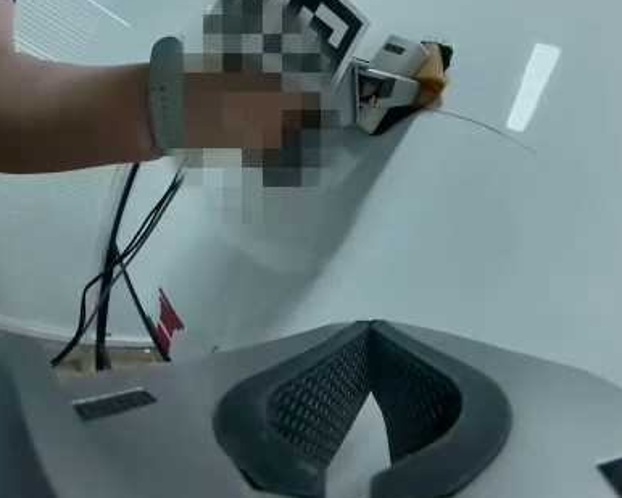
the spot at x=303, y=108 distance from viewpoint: 15.8 cm.
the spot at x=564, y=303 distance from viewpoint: 12.4 cm.
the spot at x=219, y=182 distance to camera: 41.0 cm.
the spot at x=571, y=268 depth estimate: 12.2 cm.
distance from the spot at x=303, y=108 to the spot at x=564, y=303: 25.2 cm.
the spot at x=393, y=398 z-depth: 9.0 cm.
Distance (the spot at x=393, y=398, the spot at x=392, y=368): 1.4 cm.
